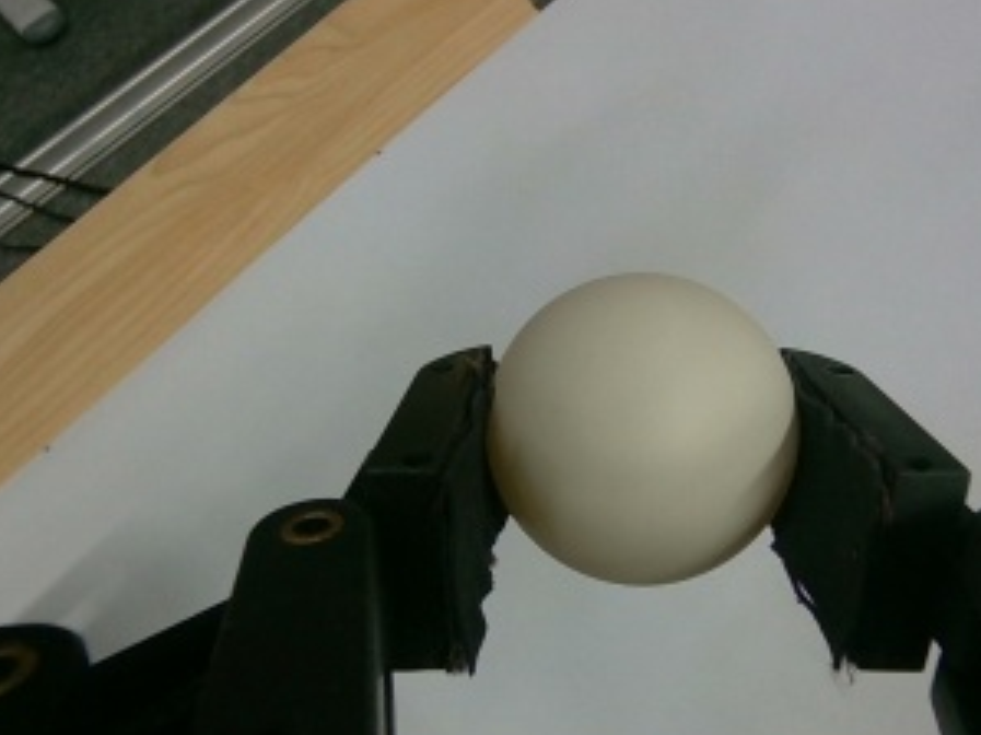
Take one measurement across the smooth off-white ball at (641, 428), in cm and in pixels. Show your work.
Real size: about 3.9 cm
Opposite edges: (490, 428), (795, 428)
Size in the image = 795 - 490 = 305 px
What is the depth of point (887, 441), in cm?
7.8
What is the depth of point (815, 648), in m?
0.286
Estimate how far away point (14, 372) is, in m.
0.340
